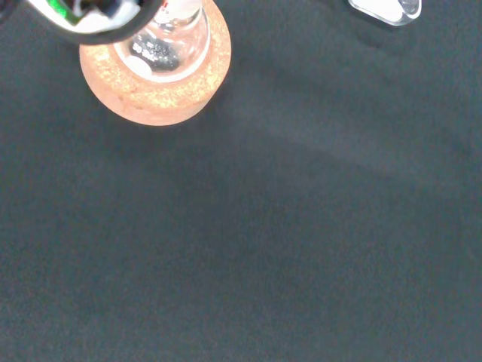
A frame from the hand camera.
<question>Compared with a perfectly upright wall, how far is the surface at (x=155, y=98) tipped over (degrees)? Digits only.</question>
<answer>85</answer>
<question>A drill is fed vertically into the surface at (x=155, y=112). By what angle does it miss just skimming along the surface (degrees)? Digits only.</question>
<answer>2</answer>
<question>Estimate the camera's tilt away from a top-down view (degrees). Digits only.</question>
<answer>22</answer>
